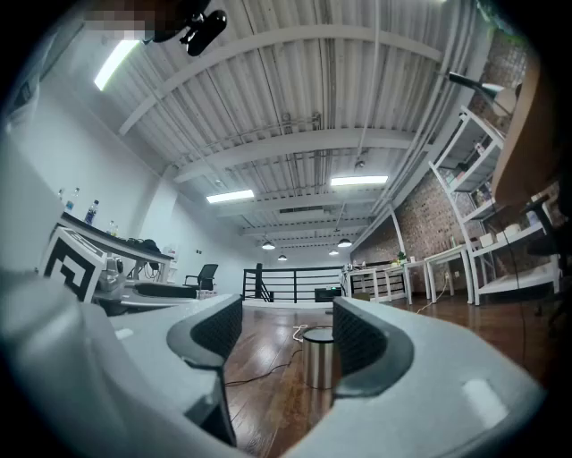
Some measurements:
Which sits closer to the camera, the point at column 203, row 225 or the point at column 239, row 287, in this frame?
The point at column 203, row 225.
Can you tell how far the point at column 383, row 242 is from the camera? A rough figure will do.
4.0m.
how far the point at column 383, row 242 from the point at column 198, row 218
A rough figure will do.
Around 5.9m, point to point.
